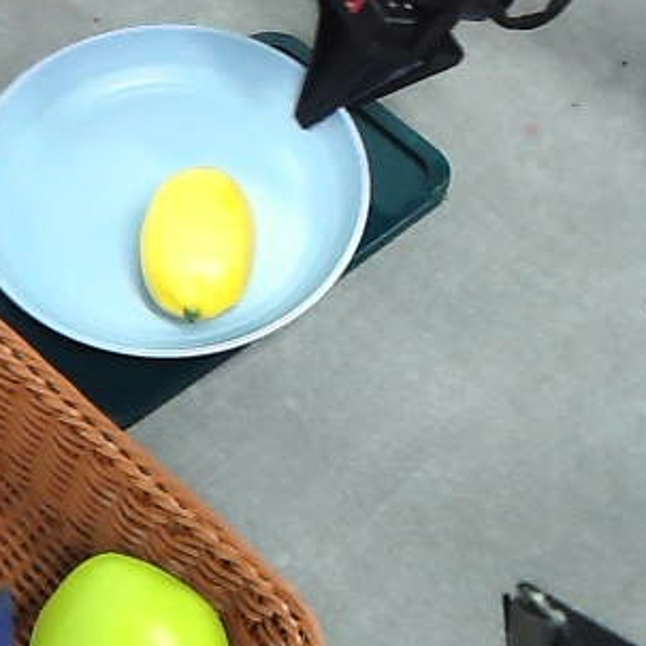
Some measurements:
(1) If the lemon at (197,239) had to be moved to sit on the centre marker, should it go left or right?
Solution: Right
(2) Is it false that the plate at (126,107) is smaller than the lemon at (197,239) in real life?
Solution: Yes
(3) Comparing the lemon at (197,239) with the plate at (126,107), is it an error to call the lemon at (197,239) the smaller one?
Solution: No
